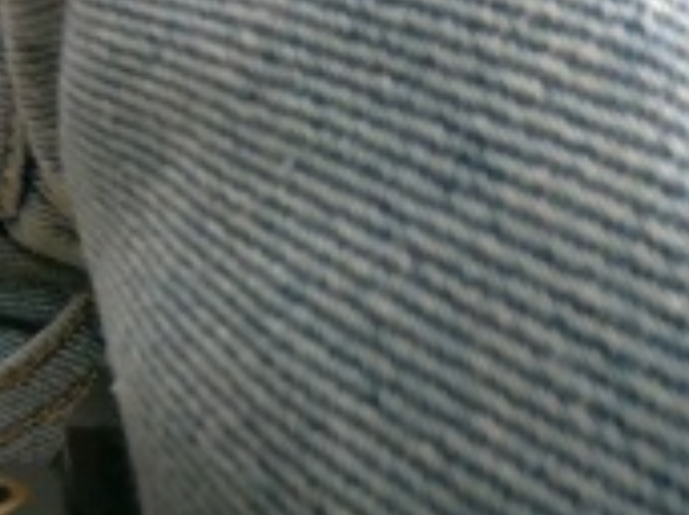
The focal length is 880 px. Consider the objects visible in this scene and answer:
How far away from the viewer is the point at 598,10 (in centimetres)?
6.0

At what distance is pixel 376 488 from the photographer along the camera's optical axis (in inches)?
2.56

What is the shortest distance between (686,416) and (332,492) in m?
0.027

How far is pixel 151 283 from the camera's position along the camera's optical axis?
0.260 ft

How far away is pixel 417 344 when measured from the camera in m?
0.064

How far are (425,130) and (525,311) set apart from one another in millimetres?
15

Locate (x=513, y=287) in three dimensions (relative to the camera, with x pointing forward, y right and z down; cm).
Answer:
(6.1, 1.2, 0.2)

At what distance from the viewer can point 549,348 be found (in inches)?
2.34

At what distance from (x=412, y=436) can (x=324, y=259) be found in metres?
0.015

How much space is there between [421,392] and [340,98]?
0.023 meters

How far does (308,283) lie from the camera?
0.225 ft

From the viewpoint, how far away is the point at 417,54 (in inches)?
2.55

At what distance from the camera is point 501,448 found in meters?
0.061

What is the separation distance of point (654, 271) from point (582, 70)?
0.59 inches

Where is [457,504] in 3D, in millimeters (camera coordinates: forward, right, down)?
(62, 8, 18)

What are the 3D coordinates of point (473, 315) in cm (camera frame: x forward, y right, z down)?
(6.2, 0.9, 0.4)

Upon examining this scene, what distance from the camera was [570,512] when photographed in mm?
58
